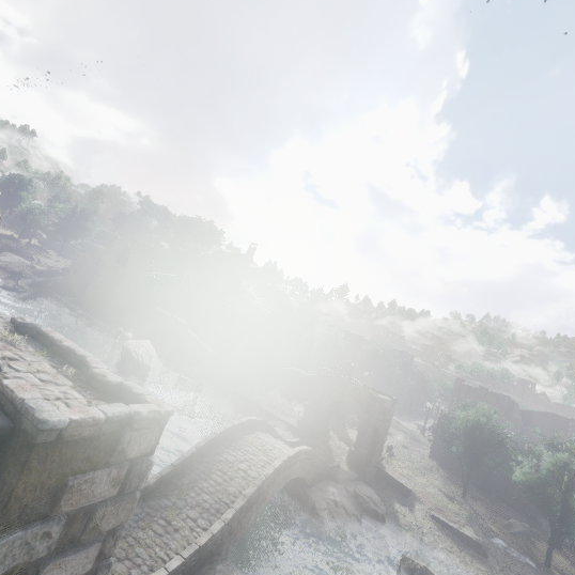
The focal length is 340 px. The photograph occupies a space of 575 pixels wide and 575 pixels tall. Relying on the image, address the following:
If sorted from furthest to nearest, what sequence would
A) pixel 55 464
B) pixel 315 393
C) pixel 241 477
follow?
pixel 315 393 > pixel 241 477 > pixel 55 464

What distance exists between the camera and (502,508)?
120ft

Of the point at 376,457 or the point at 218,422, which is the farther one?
the point at 218,422

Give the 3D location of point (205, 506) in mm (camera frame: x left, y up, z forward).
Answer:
(3686, -9740, 15887)

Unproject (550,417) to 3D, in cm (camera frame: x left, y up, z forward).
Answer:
(-5182, -2545, 7010)

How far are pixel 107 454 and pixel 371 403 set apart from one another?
29.5m

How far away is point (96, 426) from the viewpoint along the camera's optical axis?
541 centimetres

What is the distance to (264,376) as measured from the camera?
159ft

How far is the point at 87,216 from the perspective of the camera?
7525 cm

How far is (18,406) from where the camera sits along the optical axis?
4896 mm

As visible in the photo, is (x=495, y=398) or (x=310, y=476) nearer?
(x=310, y=476)

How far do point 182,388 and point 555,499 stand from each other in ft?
109

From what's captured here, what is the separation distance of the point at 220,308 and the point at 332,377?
2657 cm

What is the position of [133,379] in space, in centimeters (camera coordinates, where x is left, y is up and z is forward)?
(1491, -885, 3328)

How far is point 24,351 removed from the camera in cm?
778

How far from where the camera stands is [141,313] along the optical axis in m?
51.4

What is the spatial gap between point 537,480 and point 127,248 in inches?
2034

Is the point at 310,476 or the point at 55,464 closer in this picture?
the point at 55,464

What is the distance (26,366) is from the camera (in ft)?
22.6

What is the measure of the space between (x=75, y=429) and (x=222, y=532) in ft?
41.0

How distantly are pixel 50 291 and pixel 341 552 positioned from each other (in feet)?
162

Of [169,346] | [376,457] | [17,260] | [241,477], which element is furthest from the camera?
[17,260]

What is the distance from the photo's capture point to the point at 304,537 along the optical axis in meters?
21.6
